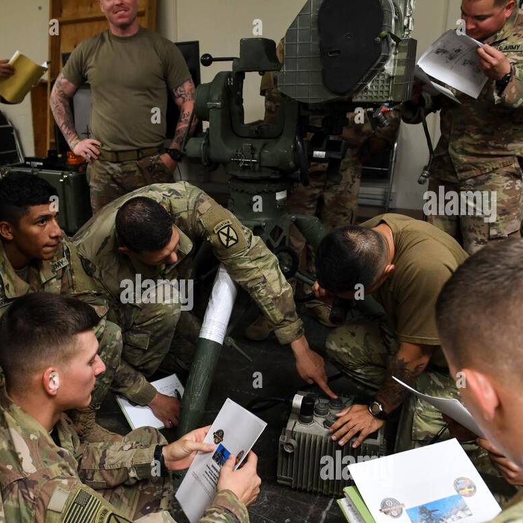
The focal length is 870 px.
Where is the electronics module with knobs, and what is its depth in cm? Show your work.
Location: (318, 446)
Edge pixels: (315, 393), (324, 494)
Size in pixels = √((324 − 315)² + (494 − 393)²) = 101 px
True size ≈ 28.7 cm
Depth = focal length × true size ÷ size in pixels = 870 × 28.7 ÷ 101 = 247.2 cm
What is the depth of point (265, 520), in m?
2.422
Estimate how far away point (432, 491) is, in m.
1.851
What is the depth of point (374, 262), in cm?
235.0
